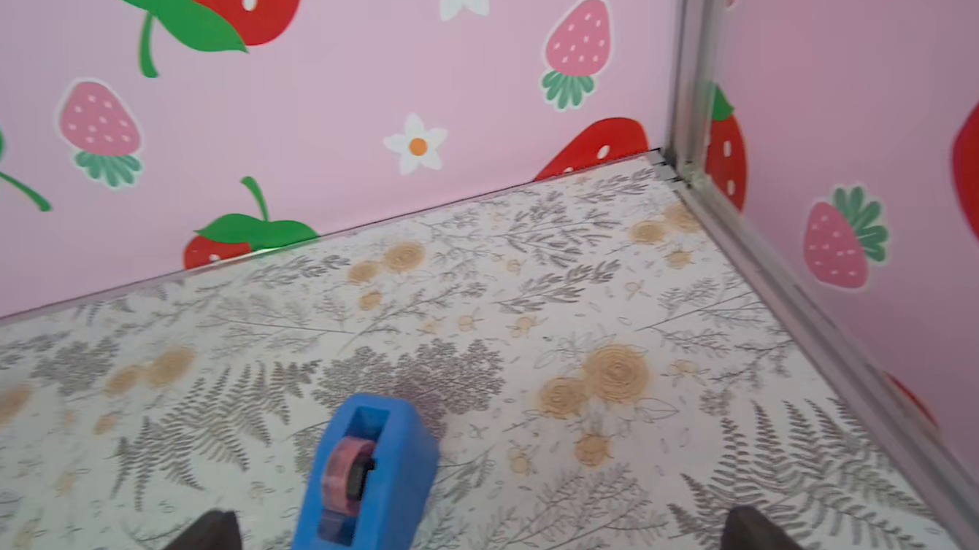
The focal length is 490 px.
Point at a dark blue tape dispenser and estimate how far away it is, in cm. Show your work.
Pixel: (375, 460)
Edge pixels: (301, 506), (410, 545)
Size in pixels = sqrt((410 - 301)**2 + (545 - 506)**2) = 116 px
Physical size ~ 6.3 cm
Depth = focal length * physical size / size in pixels = 490 * 6.3 / 116 = 26.6 cm
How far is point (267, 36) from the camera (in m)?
0.417
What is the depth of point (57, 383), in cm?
43.1
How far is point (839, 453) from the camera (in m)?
0.277
